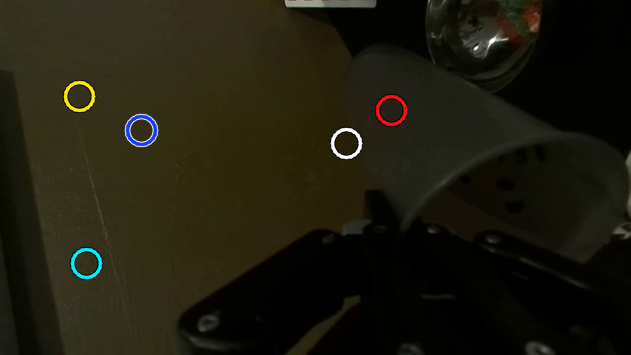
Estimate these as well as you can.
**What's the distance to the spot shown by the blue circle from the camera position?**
47.8 centimetres

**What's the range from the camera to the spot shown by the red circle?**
17.4 centimetres

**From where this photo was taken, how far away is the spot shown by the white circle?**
55.5 centimetres

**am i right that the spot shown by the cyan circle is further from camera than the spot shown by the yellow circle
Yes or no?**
No

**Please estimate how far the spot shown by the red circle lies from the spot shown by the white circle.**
38.1 centimetres

